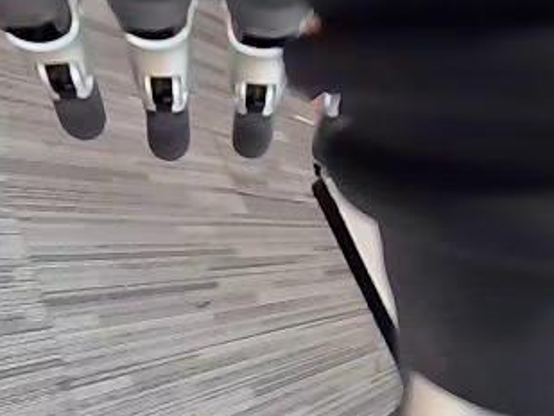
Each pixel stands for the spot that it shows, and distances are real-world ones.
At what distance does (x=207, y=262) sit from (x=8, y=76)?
17.77 inches

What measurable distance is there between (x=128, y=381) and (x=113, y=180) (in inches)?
13.44

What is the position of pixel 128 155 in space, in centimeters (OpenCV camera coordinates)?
(-27.1, -9.5, 95.5)

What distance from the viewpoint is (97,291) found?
756 mm

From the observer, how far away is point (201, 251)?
0.98 meters

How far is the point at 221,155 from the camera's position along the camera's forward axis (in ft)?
3.94

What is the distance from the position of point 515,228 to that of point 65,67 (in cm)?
13.8

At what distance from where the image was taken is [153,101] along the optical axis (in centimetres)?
16.2

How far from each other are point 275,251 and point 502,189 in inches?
44.38

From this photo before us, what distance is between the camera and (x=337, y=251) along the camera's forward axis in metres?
1.41

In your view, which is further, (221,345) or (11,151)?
(221,345)

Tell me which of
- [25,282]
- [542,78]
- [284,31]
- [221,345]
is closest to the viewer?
[542,78]

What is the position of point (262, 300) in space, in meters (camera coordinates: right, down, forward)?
(-0.031, 0.183, 1.048)

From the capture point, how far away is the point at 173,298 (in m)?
0.86

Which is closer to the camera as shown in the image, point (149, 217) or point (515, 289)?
point (515, 289)

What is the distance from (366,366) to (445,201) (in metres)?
1.25

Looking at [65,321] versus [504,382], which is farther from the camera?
[65,321]

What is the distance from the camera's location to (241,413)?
2.799 feet

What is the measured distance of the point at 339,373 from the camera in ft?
3.70

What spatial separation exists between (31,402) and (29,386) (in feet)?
0.06

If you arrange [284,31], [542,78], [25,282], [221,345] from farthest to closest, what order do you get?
1. [221,345]
2. [25,282]
3. [284,31]
4. [542,78]

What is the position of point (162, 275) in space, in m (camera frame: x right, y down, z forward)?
(-0.192, 0.112, 0.869)

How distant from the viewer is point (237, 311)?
3.190 feet
